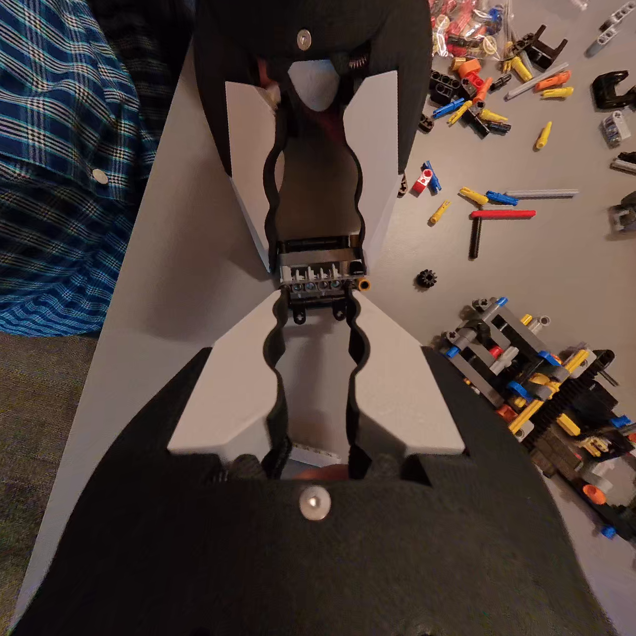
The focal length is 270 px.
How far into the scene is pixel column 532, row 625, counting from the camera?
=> 37 millimetres
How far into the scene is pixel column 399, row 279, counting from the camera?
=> 197 millimetres
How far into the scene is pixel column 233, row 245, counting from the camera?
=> 196 millimetres
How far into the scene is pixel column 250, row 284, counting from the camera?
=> 194 millimetres
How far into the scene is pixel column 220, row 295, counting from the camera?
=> 193 millimetres
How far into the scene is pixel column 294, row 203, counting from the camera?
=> 200 millimetres
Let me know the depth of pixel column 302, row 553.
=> 43 millimetres
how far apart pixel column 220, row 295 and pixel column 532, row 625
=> 194 millimetres
